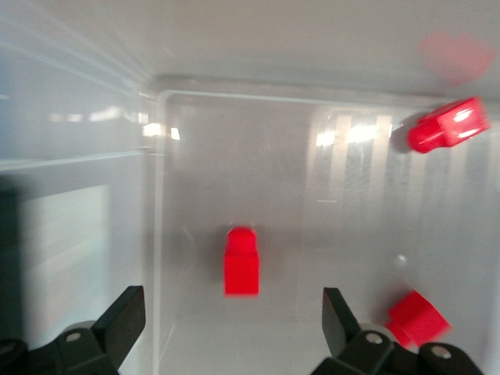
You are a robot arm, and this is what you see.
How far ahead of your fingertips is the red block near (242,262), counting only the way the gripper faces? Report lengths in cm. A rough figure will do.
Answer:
10 cm or so.
